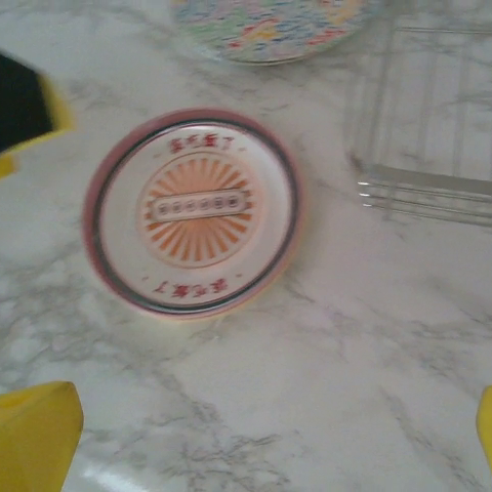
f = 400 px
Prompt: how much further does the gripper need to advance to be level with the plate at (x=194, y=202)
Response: 28.5 cm more.

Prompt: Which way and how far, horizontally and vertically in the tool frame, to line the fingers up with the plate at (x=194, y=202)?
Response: You'd move 8.0 cm left and 4.4 cm down.

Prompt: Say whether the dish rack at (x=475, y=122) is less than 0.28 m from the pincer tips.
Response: no

